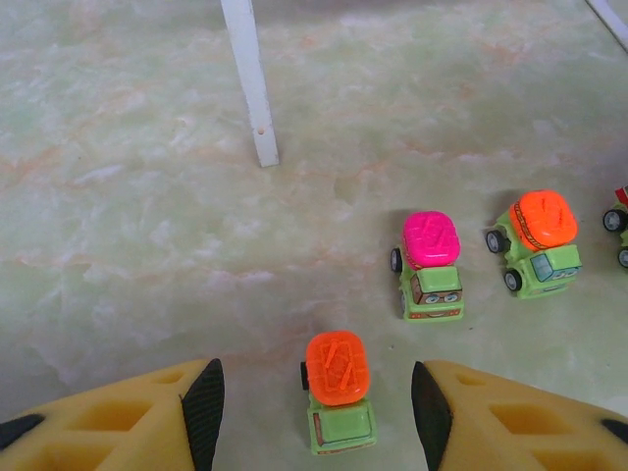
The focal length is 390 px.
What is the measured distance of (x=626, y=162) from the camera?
24.3 cm

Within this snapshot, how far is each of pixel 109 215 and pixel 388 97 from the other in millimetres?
196

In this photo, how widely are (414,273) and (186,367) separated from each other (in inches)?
5.14

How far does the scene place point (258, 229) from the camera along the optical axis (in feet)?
0.733

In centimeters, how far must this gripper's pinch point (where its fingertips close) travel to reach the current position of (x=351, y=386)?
6.8

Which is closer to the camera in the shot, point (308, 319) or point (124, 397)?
point (124, 397)

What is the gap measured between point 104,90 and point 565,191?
1.028 feet

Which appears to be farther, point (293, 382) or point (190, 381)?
point (293, 382)

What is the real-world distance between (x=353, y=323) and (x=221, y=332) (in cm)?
6.9

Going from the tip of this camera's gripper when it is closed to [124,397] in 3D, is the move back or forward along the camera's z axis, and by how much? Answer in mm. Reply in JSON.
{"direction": "back", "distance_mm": 25}

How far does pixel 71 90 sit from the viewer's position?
0.271 metres

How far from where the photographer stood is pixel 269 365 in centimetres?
19.1

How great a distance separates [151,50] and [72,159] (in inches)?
4.13

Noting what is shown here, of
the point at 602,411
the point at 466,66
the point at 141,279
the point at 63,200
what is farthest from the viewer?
the point at 466,66

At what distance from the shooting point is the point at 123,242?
22.0 centimetres

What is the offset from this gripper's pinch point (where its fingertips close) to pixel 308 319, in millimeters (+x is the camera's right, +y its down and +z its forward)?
(-4, 14, 106)

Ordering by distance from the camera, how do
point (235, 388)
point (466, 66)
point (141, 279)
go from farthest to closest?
point (466, 66) → point (141, 279) → point (235, 388)

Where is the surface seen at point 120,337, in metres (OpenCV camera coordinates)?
(-0.100, 0.052, 0.197)

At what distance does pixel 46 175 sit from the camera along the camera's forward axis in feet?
0.787

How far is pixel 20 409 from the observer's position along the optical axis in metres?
0.183

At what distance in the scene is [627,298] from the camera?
8.07 inches

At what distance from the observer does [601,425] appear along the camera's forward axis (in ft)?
0.198

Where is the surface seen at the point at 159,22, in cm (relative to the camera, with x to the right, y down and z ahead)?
(-12.2, -16.8, 30.1)

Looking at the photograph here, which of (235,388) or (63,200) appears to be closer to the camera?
(235,388)

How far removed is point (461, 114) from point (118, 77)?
244mm

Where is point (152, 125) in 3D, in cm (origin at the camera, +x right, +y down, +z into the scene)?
(-10.8, -7.4, 25.7)

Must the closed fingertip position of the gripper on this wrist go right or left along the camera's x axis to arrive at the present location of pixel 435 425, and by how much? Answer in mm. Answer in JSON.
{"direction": "right", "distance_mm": 24}
